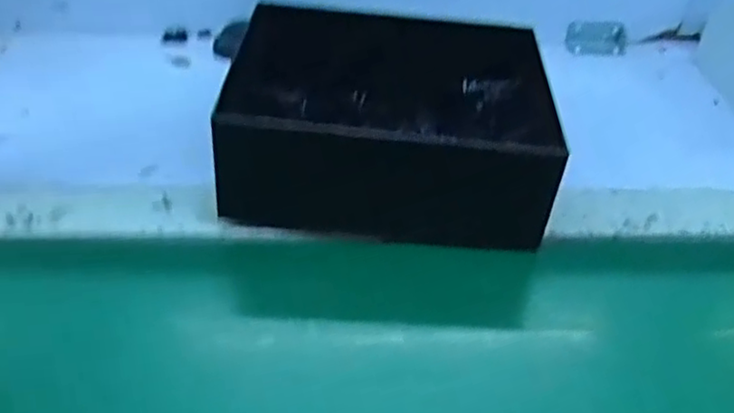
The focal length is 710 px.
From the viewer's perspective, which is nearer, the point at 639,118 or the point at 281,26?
the point at 281,26

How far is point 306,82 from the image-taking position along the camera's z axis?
590mm

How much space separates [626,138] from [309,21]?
0.334 m

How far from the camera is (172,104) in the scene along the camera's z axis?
0.631 m

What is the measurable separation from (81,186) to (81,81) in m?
0.155

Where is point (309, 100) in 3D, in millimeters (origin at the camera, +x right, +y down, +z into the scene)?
(-47, -86, 577)

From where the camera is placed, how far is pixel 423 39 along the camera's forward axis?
611 mm

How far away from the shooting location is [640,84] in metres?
0.716

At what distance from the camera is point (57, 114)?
2.014 feet

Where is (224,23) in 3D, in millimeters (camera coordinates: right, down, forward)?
(-145, -187, 727)

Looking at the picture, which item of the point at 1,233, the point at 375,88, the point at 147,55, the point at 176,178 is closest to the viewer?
the point at 1,233

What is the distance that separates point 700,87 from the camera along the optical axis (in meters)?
0.688

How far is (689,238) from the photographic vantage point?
0.524 meters

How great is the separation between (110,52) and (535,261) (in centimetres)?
45.3

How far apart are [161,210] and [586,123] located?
0.436 meters

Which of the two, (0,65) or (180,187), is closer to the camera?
(180,187)

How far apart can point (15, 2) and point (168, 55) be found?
181 mm

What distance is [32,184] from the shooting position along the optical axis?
1.766 ft

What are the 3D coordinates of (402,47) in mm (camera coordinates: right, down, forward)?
(31, -137, 612)

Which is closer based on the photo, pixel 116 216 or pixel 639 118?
pixel 116 216

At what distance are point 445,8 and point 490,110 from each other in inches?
16.94

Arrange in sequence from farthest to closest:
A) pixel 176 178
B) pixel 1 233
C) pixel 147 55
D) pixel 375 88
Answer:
pixel 147 55
pixel 375 88
pixel 176 178
pixel 1 233

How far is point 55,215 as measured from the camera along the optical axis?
513 millimetres
